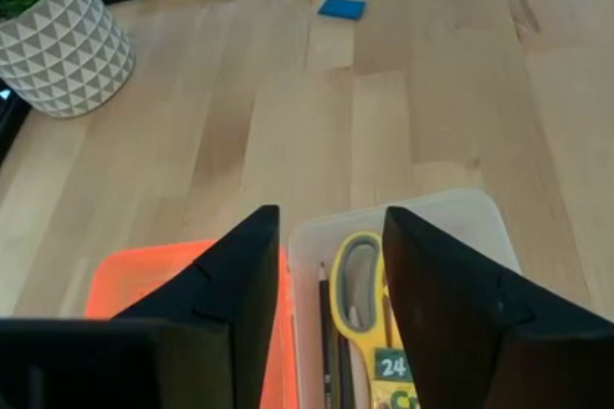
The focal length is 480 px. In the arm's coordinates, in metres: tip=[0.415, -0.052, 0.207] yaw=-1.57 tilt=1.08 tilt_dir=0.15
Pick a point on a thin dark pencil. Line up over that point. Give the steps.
Thin dark pencil: at (326, 321)
Going straight down, the gripper lands: below the image
Gap right in the image ≈ -0.044 m
Gap up in the image ≈ 0.057 m
Image right, in the arm's axes = (cos(yaw), sin(yaw)) = (cos(-1.57), sin(-1.57)) = (0.001, -1.000)
Image up, in the arm's axes = (-sin(yaw), cos(yaw)) = (1.000, 0.001)
Move = gap right * image right + gap up * image up = -0.044 * (0.001, -1.000) + 0.057 * (1.000, 0.001) = (0.057, 0.044) m
New position = tip + move = (0.415, -0.052) + (0.057, 0.044) = (0.472, -0.008) m
Length of the move = sqrt(0.057^2 + 0.044^2) = 0.072 m
Lined up before moving (within 0.02 m)? 0.072 >= 0.02, so no
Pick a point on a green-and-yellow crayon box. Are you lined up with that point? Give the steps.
Green-and-yellow crayon box: at (392, 378)
Going straight down, the gripper lands: below the image
Gap right in the image ≈ -0.005 m
Gap up in the image ≈ 0.012 m
Image right, in the arm's axes = (cos(yaw), sin(yaw)) = (cos(-1.57), sin(-1.57)) = (0.001, -1.000)
Image up, in the arm's axes = (-sin(yaw), cos(yaw)) = (1.000, 0.001)
Move = gap right * image right + gap up * image up = -0.005 * (0.001, -1.000) + 0.012 * (1.000, 0.001) = (0.012, 0.005) m
New position = tip + move = (0.415, -0.052) + (0.012, 0.005) = (0.427, -0.047) m
Length of the move = sqrt(0.012^2 + 0.005^2) = 0.013 m
Lined up (within 0.02 m)? 0.013 < 0.02, so yes
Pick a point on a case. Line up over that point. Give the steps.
Case: at (470, 215)
Going straight down, the gripper lands: below the image
Gap right in the image ≈ 0.056 m
Gap up in the image ≈ 0.110 m
Image right, in the arm's axes = (cos(yaw), sin(yaw)) = (cos(-1.57), sin(-1.57)) = (0.001, -1.000)
Image up, in the arm's axes = (-sin(yaw), cos(yaw)) = (1.000, 0.001)
Move = gap right * image right + gap up * image up = 0.056 * (0.001, -1.000) + 0.110 * (1.000, 0.001) = (0.110, -0.056) m
New position = tip + move = (0.415, -0.052) + (0.110, -0.056) = (0.525, -0.108) m
Length of the move = sqrt(0.110^2 + (-0.056)^2) = 0.123 m
Lined up before moving (within 0.02 m)? 0.123 >= 0.02, so no
